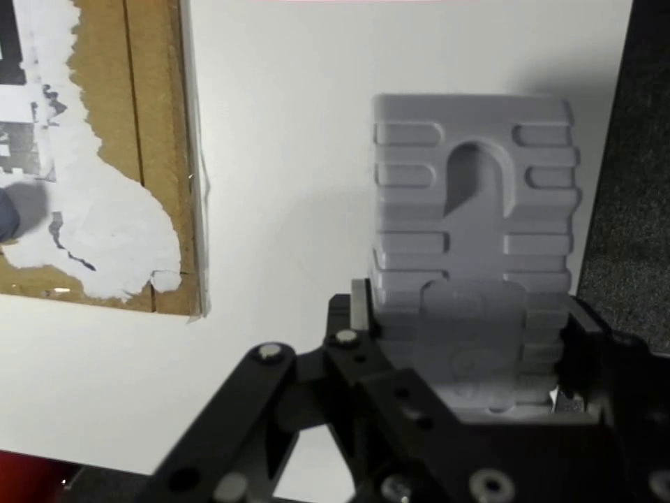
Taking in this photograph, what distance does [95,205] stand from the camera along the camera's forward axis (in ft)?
0.867

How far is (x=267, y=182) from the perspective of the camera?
242 millimetres

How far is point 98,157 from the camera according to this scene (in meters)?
0.255

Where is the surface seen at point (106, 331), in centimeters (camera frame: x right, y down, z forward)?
(-13.5, 4.7, 29.2)

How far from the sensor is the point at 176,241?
0.853 ft

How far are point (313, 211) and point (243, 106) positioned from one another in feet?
0.197

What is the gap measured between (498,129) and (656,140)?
2.989ft

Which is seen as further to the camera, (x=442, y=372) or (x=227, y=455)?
(x=442, y=372)

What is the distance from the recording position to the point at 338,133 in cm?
22.7

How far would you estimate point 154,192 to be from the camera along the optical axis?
254mm

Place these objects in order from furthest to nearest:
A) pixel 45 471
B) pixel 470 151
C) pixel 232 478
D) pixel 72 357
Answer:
pixel 45 471
pixel 72 357
pixel 470 151
pixel 232 478

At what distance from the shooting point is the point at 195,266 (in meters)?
0.263

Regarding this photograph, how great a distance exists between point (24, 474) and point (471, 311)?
0.495 meters

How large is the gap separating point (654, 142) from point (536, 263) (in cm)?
90.7

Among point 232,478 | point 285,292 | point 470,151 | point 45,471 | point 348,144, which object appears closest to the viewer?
point 232,478

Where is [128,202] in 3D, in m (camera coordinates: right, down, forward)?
(-0.109, -0.026, 0.259)

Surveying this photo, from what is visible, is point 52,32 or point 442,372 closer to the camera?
point 442,372

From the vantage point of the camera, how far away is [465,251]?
134mm

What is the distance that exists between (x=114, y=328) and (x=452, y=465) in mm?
262

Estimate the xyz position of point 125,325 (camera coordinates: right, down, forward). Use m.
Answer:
(-0.122, 0.043, 0.288)

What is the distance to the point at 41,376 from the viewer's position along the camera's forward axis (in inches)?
12.37

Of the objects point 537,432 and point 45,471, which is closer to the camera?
point 537,432

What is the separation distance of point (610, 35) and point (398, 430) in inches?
7.44
